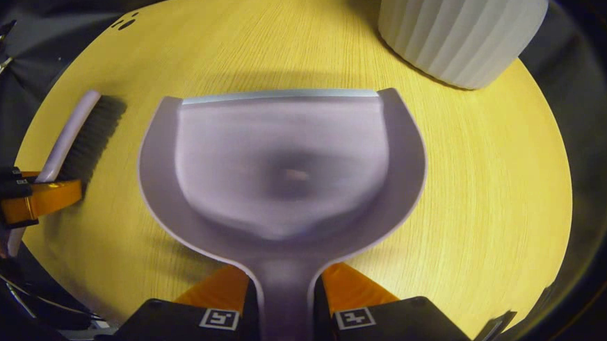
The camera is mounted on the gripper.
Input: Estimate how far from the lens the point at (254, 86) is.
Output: 7.8 in
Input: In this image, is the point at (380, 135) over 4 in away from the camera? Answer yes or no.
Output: yes
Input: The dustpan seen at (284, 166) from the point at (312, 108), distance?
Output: 2.2 in
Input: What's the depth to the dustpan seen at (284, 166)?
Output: 6.5 in
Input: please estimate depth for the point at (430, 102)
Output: 7.8 in
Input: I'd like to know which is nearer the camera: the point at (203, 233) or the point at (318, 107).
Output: the point at (203, 233)
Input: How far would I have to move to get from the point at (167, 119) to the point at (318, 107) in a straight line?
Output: 4.9 in
